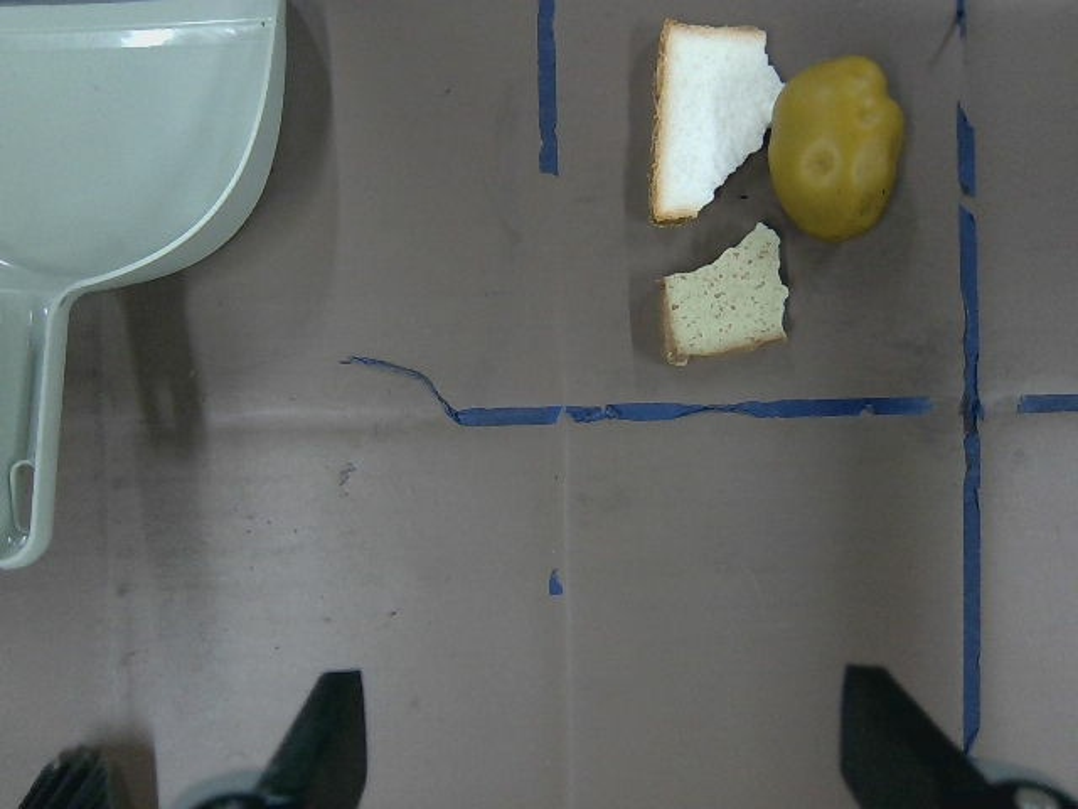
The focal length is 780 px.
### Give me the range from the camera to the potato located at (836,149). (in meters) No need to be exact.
0.39 m.

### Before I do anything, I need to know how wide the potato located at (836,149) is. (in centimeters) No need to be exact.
6 cm.

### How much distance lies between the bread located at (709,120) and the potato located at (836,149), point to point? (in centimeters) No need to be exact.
7 cm.

